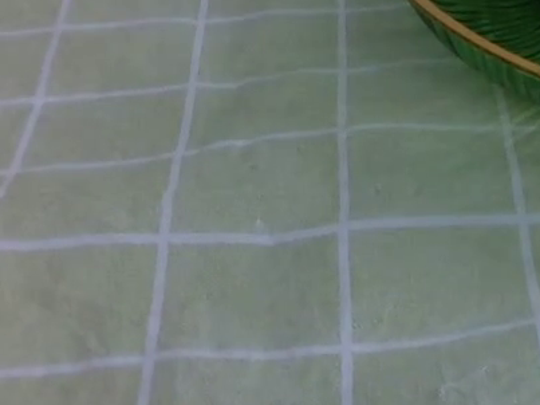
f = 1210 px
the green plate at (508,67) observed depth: 32.3 cm
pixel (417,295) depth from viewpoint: 30.2 cm
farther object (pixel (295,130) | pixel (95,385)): pixel (295,130)
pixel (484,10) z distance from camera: 39.5 cm
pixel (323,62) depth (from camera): 39.0 cm
